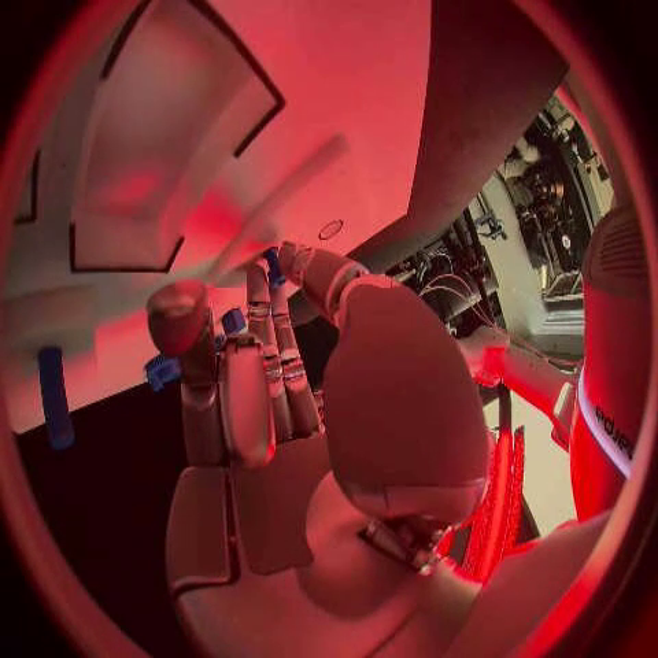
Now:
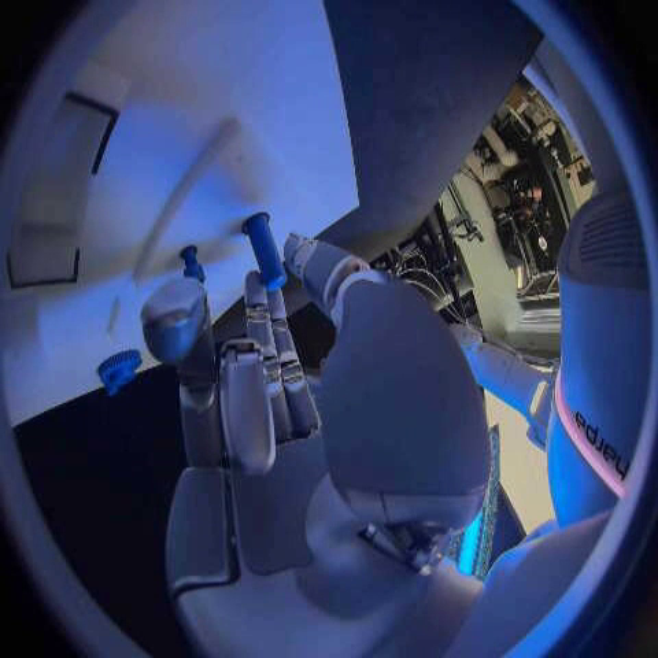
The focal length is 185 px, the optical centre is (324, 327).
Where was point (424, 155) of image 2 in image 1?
[466, 167]
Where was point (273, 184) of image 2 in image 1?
[351, 195]
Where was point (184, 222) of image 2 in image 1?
[271, 225]
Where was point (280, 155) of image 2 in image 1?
[363, 170]
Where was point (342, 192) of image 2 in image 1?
[397, 202]
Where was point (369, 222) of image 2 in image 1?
[409, 227]
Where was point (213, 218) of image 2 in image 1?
[297, 223]
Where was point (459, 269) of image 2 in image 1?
[487, 269]
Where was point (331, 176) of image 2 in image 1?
[393, 188]
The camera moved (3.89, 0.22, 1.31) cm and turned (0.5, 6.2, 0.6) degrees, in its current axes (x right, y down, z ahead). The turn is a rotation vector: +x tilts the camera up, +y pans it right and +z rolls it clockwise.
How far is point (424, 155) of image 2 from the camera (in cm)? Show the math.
Match in image 1: (466, 167)
Lens distortion: too large to triangulate
Estimated depth ~ 16.0 cm
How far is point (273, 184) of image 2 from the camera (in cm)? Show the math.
Match in image 1: (351, 195)
Lens distortion: too large to triangulate
Estimated depth ~ 10.6 cm
